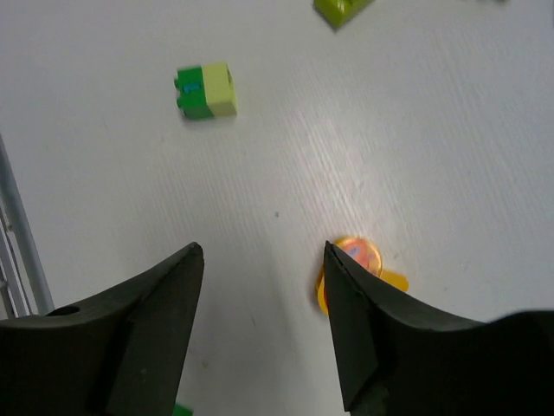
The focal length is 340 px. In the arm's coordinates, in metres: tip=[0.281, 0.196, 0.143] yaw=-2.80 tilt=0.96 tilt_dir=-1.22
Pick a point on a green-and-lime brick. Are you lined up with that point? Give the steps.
Green-and-lime brick: pixel (206, 90)
Where the gripper would land if lowered vertically: (272, 245)
Gap right in the image ≈ -0.050 m
Gap up in the image ≈ 0.118 m
Image right, in the arm's axes = (cos(yaw), sin(yaw)) = (cos(-2.80), sin(-2.80)) = (-0.942, -0.335)
Image up, in the arm's axes = (-sin(yaw), cos(yaw)) = (0.335, -0.942)
Move = gap right × image right + gap up × image up = -0.050 × (-0.942, -0.335) + 0.118 × (0.335, -0.942) = (0.087, -0.094) m
New position = tip + move = (0.281, 0.196) + (0.087, -0.094) = (0.368, 0.102) m
Length of the move = √(0.087² + (-0.094)²) = 0.128 m
Lined up (within 0.02 m)? 0.128 ≥ 0.02, so no
